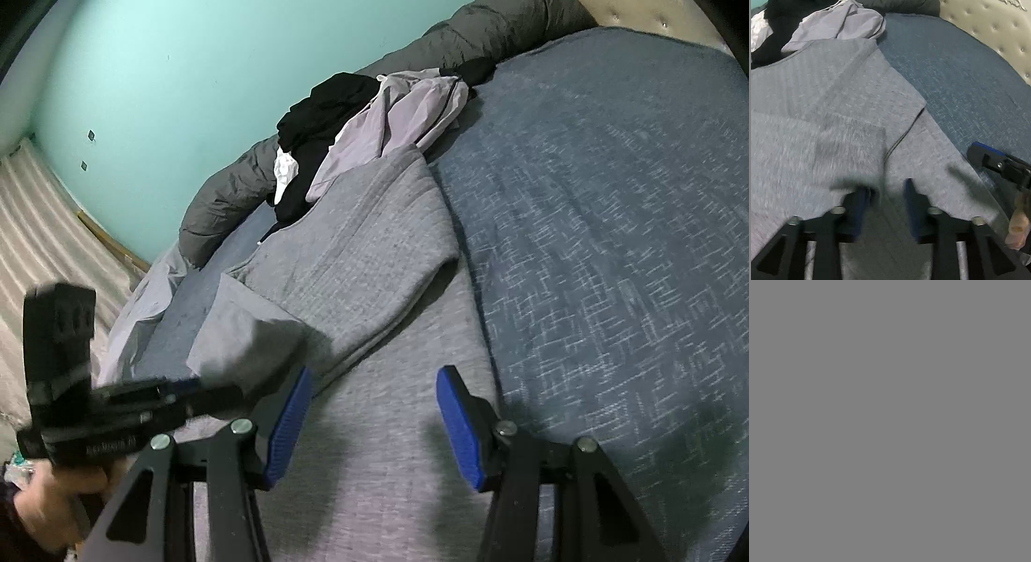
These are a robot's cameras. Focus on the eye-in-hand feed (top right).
From the viewpoint, the spot at (x=953, y=101) is farther than the spot at (x=1003, y=176) by approximately 0.199 meters.
The distance between the lens and the grey sleeve at (x=792, y=151) is 0.178 meters.
The spot at (x=901, y=126) is at a depth of 0.233 meters.
Measured from the camera, the spot at (x=921, y=200) is 0.092 meters away.
Of the spot at (x=905, y=85) and the spot at (x=870, y=221), nearest the camera position is the spot at (x=870, y=221).
The distance from the camera to the spot at (x=991, y=42) is 0.561 meters.
